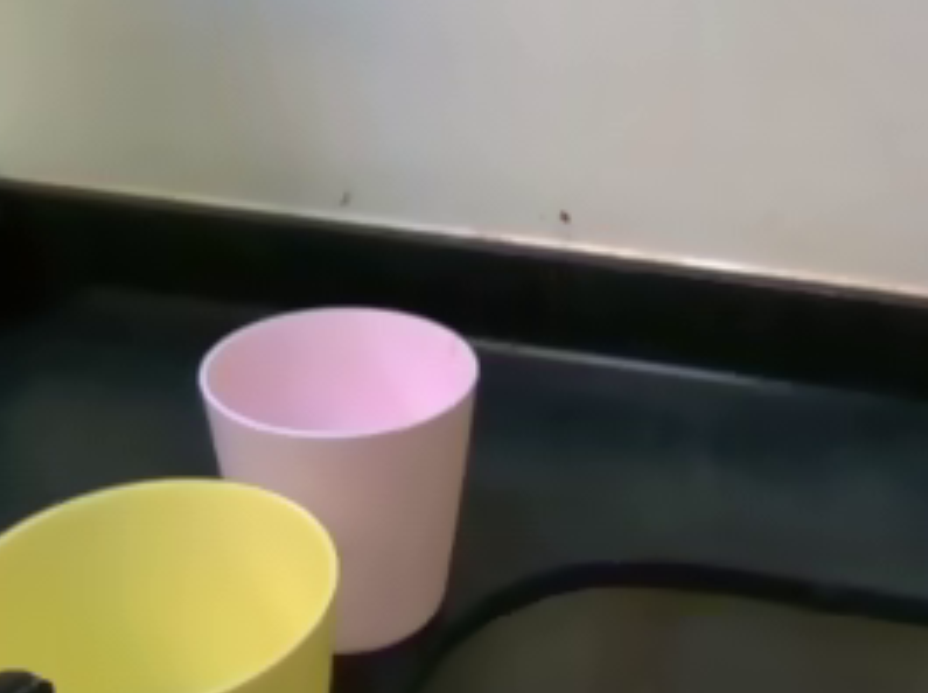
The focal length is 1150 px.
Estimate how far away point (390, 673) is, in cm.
30.4
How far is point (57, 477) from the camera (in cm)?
37.7
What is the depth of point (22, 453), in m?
0.39
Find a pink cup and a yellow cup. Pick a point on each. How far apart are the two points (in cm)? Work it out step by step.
Pink cup: pixel (337, 386), depth ≈ 33.0 cm
Yellow cup: pixel (152, 593), depth ≈ 25.2 cm
Gap across the image ≈ 4.9 cm
Depth gap = 33.0 - 25.2 = 7.8 cm
Total distance = sqrt(gap across the image^2 + depth gap^2) = sqrt(4.9^2 + 7.8^2) = 9.2 cm
